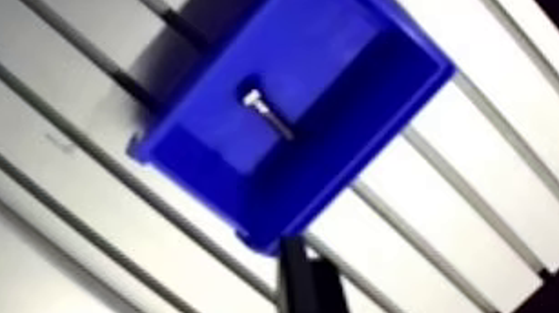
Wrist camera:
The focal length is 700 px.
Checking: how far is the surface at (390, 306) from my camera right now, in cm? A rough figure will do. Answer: About 51 cm.
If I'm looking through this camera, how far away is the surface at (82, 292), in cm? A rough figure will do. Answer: About 47 cm.
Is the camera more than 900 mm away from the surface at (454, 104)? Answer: No.
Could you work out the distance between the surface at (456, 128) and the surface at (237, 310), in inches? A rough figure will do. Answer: About 8 in.
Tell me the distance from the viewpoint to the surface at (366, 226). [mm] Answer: About 477 mm.
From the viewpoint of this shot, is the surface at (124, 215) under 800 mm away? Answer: Yes.
